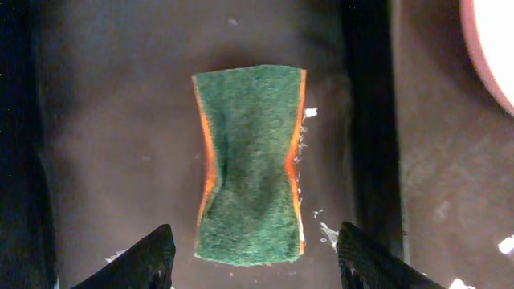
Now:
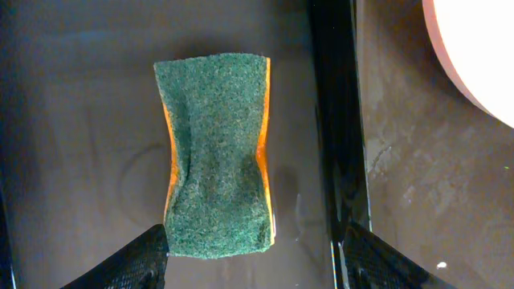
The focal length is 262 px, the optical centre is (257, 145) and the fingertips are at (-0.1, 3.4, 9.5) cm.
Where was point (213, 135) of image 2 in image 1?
[248, 144]
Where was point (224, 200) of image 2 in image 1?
[257, 208]
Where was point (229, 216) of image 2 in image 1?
[261, 224]
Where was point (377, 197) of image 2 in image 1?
[410, 210]
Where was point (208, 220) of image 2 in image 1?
[240, 227]
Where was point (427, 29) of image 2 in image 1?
[465, 38]
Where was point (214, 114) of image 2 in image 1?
[250, 123]
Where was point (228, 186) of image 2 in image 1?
[261, 194]
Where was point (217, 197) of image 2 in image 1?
[250, 204]
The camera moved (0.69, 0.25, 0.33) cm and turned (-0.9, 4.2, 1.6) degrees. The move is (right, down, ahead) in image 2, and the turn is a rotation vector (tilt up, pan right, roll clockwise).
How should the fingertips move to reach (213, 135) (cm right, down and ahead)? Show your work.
In image 1: (248, 144)
Lens distortion: small
Without the rotation = (248, 144) rotated by (0.9, -4.2, -1.6) degrees = (229, 140)
Shift in x = 229 − 213 = 16 px
Pixels from centre = 229 − 257 = -28 px
Depth = (focal length × move right − pixels from centre × move ahead) / shift = (262 × 0.69 − (-28) × 0.33) / 16 = (180.78 − (-9.24)) / 16 = 190.02 / 16 = 11.9 cm
Right of the camera = (x − centre x) × depth / focal length = (213 − 257) × 11.9 / 262 = -2.0 cm
Down from the camera = (y − centre y) × depth / focal length = (135 − 145) × 11.9 / 262 = -0.5 cm
From the fingertips = (right, down, depth) − fingertips = (-2.0, -0.5, 11.9) − (-0.1, 3.4, 9.5) = (-1.9, -3.9, 2.4) cm
Is that point where the fingertips would close? no
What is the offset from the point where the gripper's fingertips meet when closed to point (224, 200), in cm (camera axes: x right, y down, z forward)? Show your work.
In image 1: (257, 208)
Lens distortion: small
Without the rotation = (257, 208) rotated by (0.9, -4.2, -1.6) degrees = (239, 204)
Shift in x = 239 − 224 = 15 px
Pixels from centre = 239 − 257 = -18 px
Depth = (focal length × move right − pixels from centre × move ahead) / shift = (262 × 0.69 − (-18) × 0.33) / 15 = (180.78 − (-5.94)) / 15 = 186.72 / 15 = 12.4 cm
Right of the camera = (x − centre x) × depth / focal length = (224 − 257) × 12.4 / 262 = -1.6 cm
Down from the camera = (y − centre y) × depth / focal length = (200 − 145) × 12.4 / 262 = 2.6 cm
From the fingertips = (right, down, depth) − fingertips = (-1.6, 2.6, 12.4) − (-0.1, 3.4, 9.5) = (-1.5, -0.8, 2.9) cm
Is that point where the fingertips would close? no
